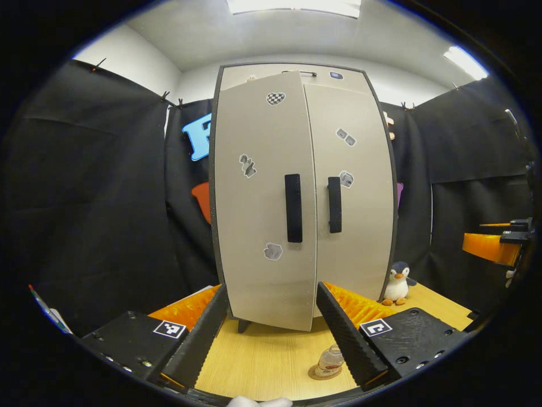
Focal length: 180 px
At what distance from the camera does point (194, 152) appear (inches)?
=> 41.2
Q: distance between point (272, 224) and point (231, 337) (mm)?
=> 520
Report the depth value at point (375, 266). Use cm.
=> 42.4
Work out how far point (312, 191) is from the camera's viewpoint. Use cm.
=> 36.8
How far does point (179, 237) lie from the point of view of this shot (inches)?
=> 42.6
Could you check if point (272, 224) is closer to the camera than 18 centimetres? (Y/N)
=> N
